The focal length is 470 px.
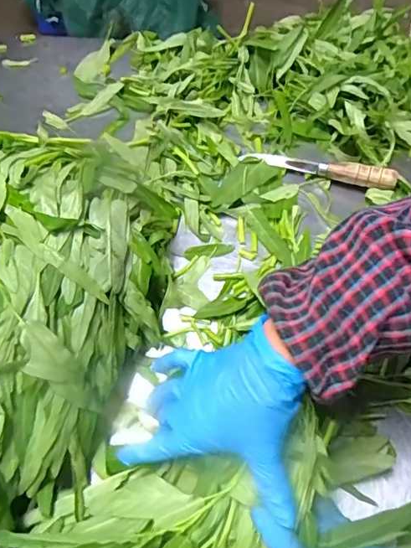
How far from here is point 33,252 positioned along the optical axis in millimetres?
423

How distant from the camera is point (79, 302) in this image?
426 millimetres

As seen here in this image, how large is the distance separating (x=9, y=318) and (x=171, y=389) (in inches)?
5.64

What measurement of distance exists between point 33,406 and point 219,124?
1.508ft

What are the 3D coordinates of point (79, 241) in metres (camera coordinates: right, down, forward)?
(-0.117, -0.030, 0.442)

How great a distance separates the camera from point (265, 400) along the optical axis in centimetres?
32.0

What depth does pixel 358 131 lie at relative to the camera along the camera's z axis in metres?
0.59

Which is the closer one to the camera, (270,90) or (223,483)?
(223,483)

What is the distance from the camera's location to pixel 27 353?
38.4 centimetres

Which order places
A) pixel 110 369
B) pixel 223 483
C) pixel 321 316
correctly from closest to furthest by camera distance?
pixel 321 316, pixel 223 483, pixel 110 369

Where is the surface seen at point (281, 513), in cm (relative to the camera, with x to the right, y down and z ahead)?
(5.4, 16.9, 33.8)

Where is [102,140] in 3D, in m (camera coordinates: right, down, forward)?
(-0.148, -0.192, 0.680)

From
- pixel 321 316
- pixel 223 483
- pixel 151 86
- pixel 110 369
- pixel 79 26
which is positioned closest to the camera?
pixel 321 316

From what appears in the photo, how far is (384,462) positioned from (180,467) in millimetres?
179

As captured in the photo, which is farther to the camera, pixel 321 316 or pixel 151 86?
pixel 151 86

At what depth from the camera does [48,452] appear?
0.39m

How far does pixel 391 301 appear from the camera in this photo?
0.28 metres

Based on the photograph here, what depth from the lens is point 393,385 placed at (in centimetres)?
45.4

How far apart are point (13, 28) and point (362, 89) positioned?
5.679 feet

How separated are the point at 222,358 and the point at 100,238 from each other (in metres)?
0.18

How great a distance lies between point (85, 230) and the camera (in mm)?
447

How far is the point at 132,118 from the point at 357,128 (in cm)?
31.9
